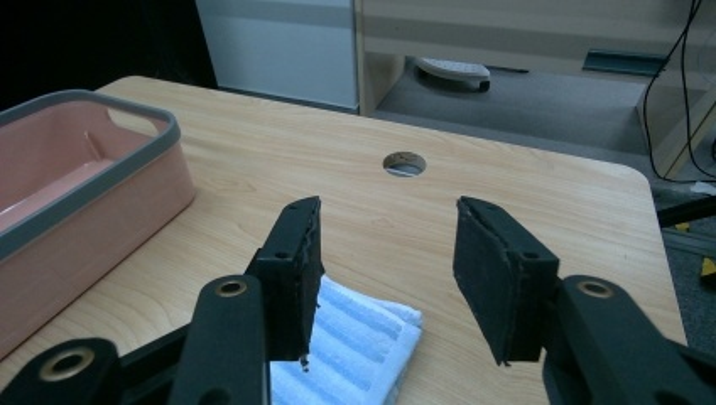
From where the picture was taken, pixel column 667, row 21 is about three feet away.
Comparing pixel column 615, row 70 and pixel column 316, row 97, the more distant object is pixel column 316, row 97.
The picture puts pixel column 235, row 86 at a depth of six feet.
Looking through the camera, pixel column 600, row 102 is about six feet away.
The segment joining pixel column 600, row 102 and pixel column 615, row 70 has a length of two feet.
With pixel column 549, row 191 set to zero depth, pixel column 380, row 117 sits at four feet.
